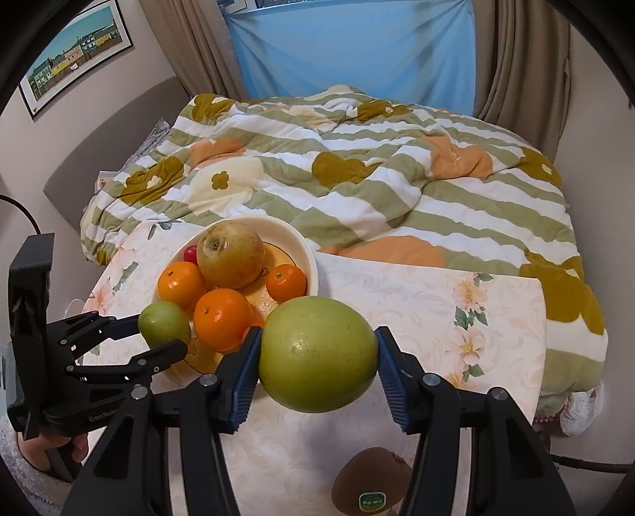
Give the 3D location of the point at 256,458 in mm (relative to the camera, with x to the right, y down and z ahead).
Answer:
(-54, 166, 164)

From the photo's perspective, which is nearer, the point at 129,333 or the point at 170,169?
the point at 129,333

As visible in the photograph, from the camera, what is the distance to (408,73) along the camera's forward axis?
86.4 cm

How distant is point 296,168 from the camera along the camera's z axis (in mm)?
626

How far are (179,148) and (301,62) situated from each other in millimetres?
827

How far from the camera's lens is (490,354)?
0.566 ft

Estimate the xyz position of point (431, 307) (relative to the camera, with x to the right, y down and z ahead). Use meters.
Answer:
(0.108, 0.035, 0.215)

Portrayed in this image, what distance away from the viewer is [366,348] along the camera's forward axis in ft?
0.323

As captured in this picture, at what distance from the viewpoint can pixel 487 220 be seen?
46.4cm

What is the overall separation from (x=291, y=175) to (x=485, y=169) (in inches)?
22.10

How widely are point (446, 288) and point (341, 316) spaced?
0.557 ft

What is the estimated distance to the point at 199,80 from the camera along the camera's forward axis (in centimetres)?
102.3

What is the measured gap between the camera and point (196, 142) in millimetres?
798

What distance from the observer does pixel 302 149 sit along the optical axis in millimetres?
670

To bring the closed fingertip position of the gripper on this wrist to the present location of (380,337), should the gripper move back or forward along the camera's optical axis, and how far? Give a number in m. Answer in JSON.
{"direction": "back", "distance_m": 0.022}

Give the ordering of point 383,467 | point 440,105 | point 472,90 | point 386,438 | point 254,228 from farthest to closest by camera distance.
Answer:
point 440,105
point 472,90
point 254,228
point 386,438
point 383,467

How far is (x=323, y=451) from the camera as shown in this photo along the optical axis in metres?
0.162

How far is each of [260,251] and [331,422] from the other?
172 millimetres

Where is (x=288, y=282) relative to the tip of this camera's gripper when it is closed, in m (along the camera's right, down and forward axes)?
(-0.027, -0.026, 0.086)

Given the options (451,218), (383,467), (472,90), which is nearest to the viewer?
(383,467)

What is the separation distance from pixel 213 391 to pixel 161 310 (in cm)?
15.3

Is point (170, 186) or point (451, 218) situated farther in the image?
point (170, 186)

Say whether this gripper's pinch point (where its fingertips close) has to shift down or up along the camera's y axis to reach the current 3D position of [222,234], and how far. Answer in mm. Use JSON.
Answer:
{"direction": "up", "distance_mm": 72}

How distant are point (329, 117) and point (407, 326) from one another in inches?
34.37

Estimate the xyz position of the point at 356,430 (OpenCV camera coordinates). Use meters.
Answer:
(0.032, 0.131, 0.168)

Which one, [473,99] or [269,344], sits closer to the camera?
[269,344]

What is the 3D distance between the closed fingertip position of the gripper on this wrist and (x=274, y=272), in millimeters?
108
